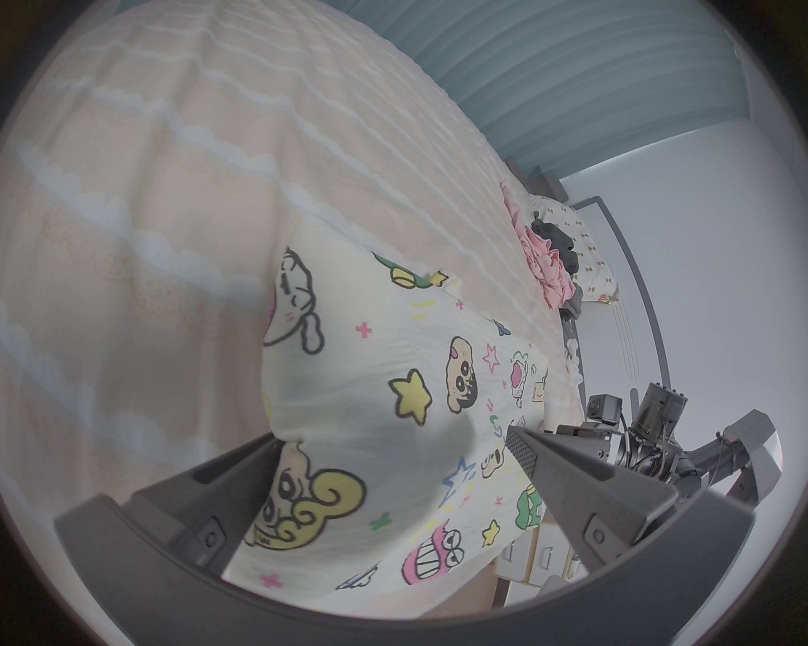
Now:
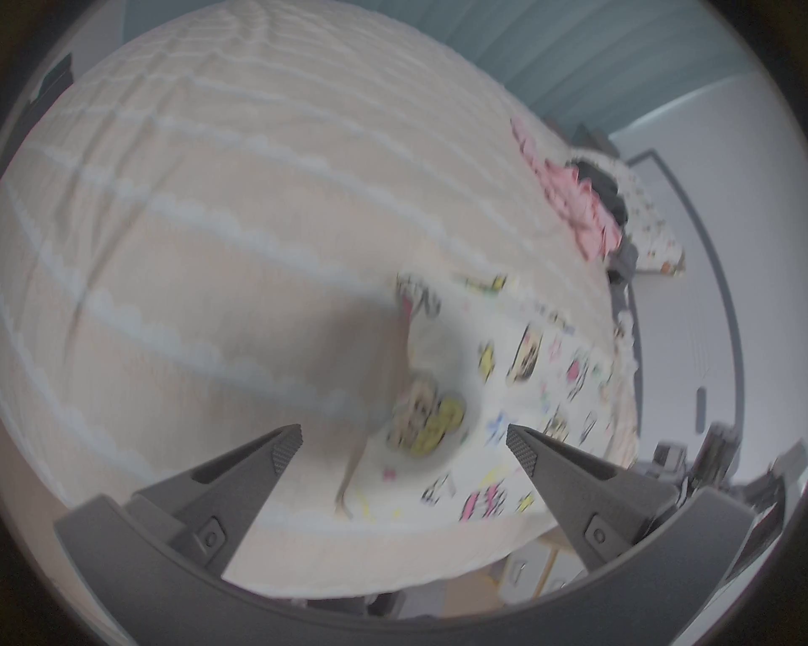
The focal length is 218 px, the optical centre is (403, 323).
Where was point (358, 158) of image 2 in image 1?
[471, 285]
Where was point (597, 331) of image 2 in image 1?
[558, 362]
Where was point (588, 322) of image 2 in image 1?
[554, 359]
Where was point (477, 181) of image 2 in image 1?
[508, 278]
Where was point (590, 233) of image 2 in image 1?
[554, 289]
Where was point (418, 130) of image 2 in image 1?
[480, 237]
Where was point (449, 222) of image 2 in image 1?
[507, 325]
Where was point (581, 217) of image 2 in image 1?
[551, 280]
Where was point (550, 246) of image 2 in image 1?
[536, 312]
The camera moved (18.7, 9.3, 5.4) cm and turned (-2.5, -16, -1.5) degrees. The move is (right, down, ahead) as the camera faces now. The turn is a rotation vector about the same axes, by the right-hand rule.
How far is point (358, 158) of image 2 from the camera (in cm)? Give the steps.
Same point in image 1: (471, 285)
Lens distortion: too large to triangulate
Estimated depth ≈ 16.2 cm
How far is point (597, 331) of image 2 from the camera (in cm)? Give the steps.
Same point in image 1: (558, 362)
Lens distortion: too large to triangulate
Estimated depth ≈ 36.4 cm
